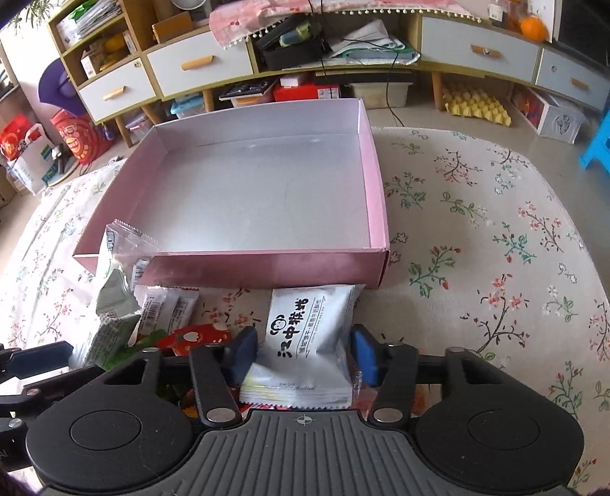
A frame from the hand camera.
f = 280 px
- What distance is the spot at pixel (x=208, y=270) from the camera at?
[a] 7 inches
[b] 13 inches
- a
- Seen from the camera, which is farther off, the spot at pixel (x=265, y=36) or the spot at pixel (x=106, y=233)?
[a] the spot at pixel (x=106, y=233)
[b] the spot at pixel (x=265, y=36)
- b
- Could you tell me how far apart the spot at pixel (x=522, y=225) and the spot at pixel (x=359, y=62) really are?
[a] 20 inches
[b] 31 inches
[c] 9 inches
[d] 14 inches
- b
- The spot at pixel (x=82, y=195) is how far from the camera?
[a] 47 inches
[b] 24 inches
[c] 12 inches
[d] 90 inches
- c
